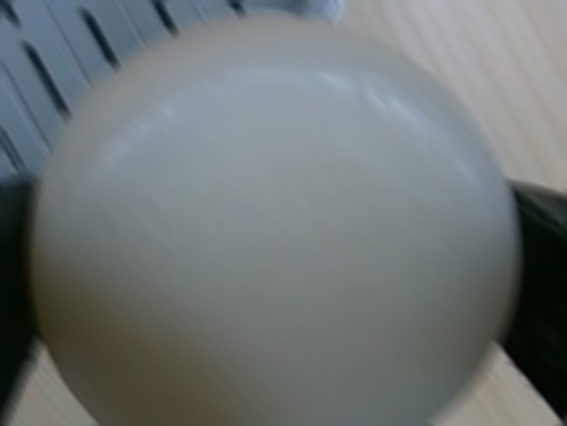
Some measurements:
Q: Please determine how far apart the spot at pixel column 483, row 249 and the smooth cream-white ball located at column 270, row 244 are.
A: ~1.0 in
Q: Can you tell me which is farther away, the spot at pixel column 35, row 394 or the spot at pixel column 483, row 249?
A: The spot at pixel column 35, row 394
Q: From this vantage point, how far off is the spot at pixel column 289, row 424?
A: ~3.2 in
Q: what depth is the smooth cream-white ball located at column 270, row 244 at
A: ~2.9 in
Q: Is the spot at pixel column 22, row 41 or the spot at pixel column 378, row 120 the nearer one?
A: The spot at pixel column 378, row 120
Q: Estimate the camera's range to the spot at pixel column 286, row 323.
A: ~3.1 in
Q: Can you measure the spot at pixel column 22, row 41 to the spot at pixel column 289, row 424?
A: ~4.8 in
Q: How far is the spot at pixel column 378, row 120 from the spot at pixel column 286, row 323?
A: ~1.0 in
